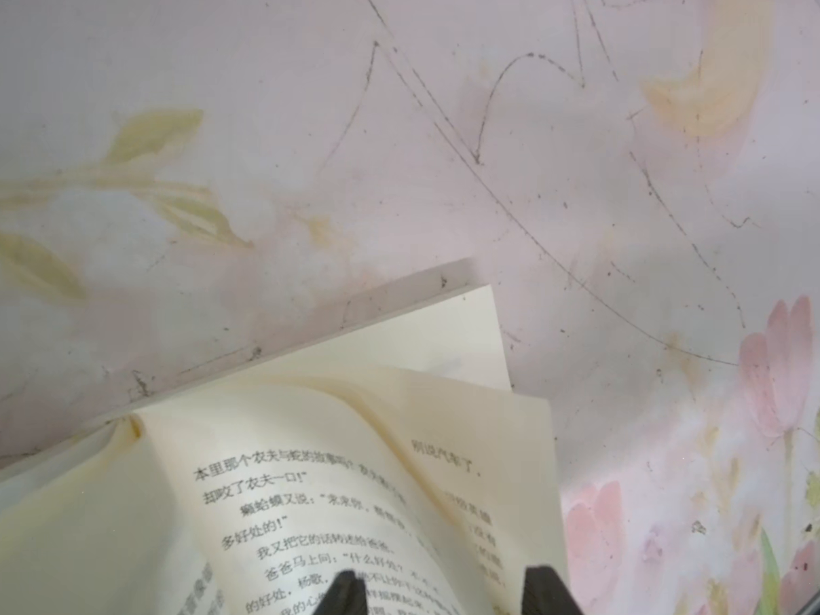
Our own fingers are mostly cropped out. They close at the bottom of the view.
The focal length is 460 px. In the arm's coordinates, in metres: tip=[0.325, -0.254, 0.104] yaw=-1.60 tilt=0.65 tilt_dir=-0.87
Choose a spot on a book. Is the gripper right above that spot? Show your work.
Book: at (234, 514)
Going straight down, the gripper lands at: (332, 471)
Offset right in the image ~ -0.035 m
Offset up in the image ~ -0.004 m
Image right, in the arm's axes = (cos(yaw), sin(yaw)) = (cos(-1.60), sin(-1.60)) = (-0.029, -1.000)
Image up, in the arm's axes = (-sin(yaw), cos(yaw)) = (1.000, -0.029)
Move = offset right * image right + offset up * image up = -0.035 * (-0.029, -1.000) + (-0.004) * (1.000, -0.029) = (-0.003, 0.035) m
Target = tip + move = (0.325, -0.254) + (-0.003, 0.035) = (0.322, -0.219) m
Length of the move = sqrt((-0.003)**2 + 0.035**2) = 0.035 m
Lined up (within 0.02 m)? 0.035 >= 0.02, so no
